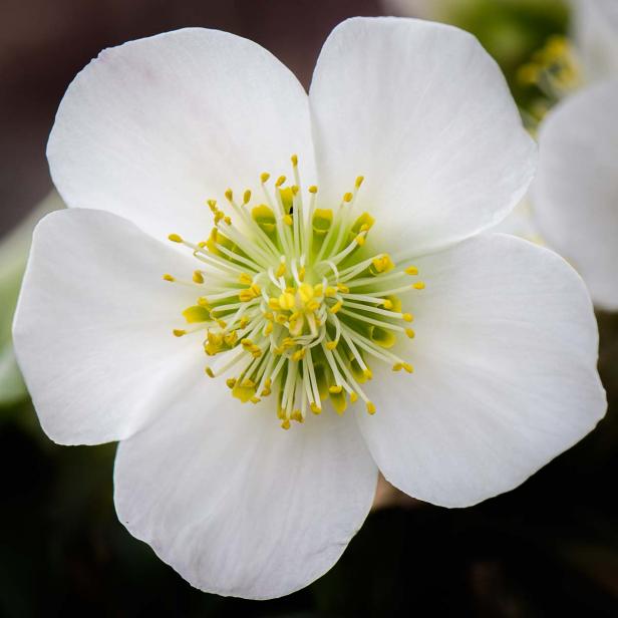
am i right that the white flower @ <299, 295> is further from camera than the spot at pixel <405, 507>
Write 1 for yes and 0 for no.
0
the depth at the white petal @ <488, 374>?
15.5 centimeters
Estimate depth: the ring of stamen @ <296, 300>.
16.4 centimeters
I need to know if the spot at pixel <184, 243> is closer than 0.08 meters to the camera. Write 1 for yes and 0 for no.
0
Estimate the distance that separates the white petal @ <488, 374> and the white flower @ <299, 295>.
2.5 centimeters
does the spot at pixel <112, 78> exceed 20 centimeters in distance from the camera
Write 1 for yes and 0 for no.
0
